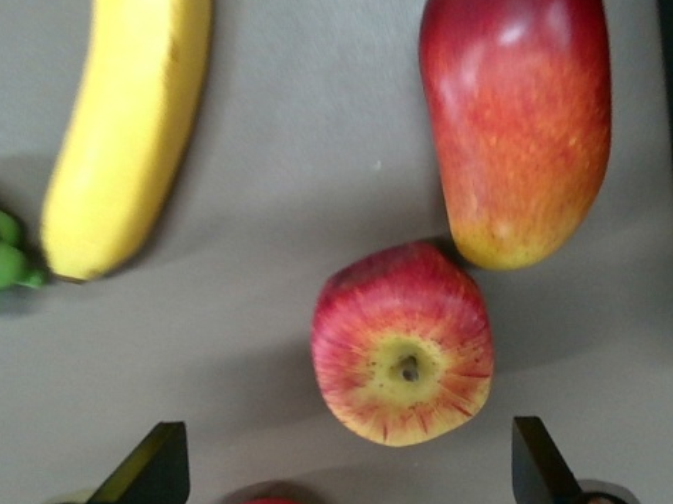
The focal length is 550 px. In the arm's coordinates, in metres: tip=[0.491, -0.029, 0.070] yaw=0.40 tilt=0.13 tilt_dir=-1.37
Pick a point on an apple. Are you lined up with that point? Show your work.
Apple: at (401, 330)
Where the gripper would land: (358, 395)
Error right in the picture ~ 0.015 m
Error up in the picture ~ 0.022 m
Picture right, in the arm's axes = (cos(yaw), sin(yaw)) = (cos(0.40), sin(0.40)) = (0.921, 0.389)
Picture up, in the arm's axes = (-sin(yaw), cos(yaw)) = (-0.389, 0.921)
Move = error right * picture right + error up * picture up = 0.015 * (0.921, 0.389) + 0.022 * (-0.389, 0.921) = (0.005, 0.026) m
New position = tip + move = (0.491, -0.029) + (0.005, 0.026) = (0.496, -0.003) m
Distance to move = sqrt(0.005**2 + 0.026**2) = 0.026 m
Lined up (within 0.02 m)? 0.026 >= 0.02, so no
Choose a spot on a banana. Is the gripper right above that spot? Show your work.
Banana: at (151, 17)
Where the gripper would land: (358, 395)
Error right in the picture ~ -0.067 m
Error up in the picture ~ 0.126 m
Picture right, in the arm's axes = (cos(yaw), sin(yaw)) = (cos(0.40), sin(0.40)) = (0.921, 0.389)
Picture up, in the arm's axes = (-sin(yaw), cos(yaw)) = (-0.389, 0.921)
Move = error right * picture right + error up * picture up = -0.067 * (0.921, 0.389) + 0.126 * (-0.389, 0.921) = (-0.111, 0.090) m
New position = tip + move = (0.491, -0.029) + (-0.111, 0.090) = (0.380, 0.061) m
Distance to move = sqrt((-0.111)**2 + 0.090**2) = 0.143 m
Lined up (within 0.02 m)? 0.143 >= 0.02, so no
